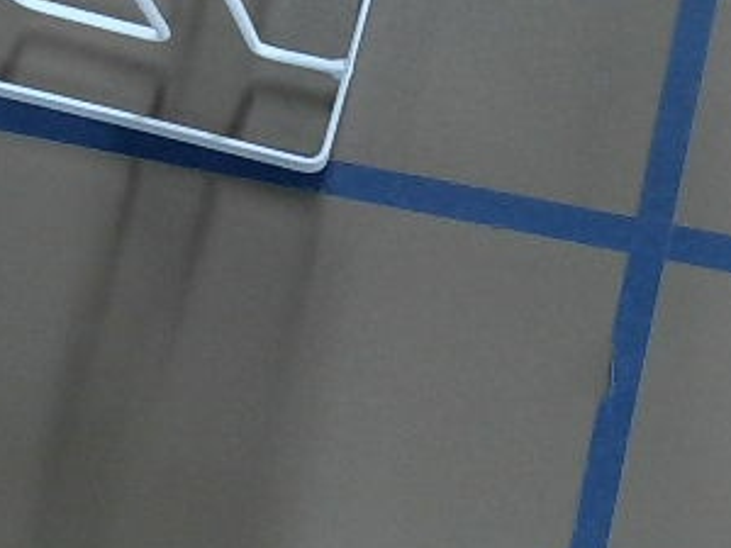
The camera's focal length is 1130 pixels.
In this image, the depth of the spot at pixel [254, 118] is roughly thirty-one centimetres.
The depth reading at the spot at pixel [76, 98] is thirty-one centimetres.
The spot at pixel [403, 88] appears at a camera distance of thirty-two centimetres.
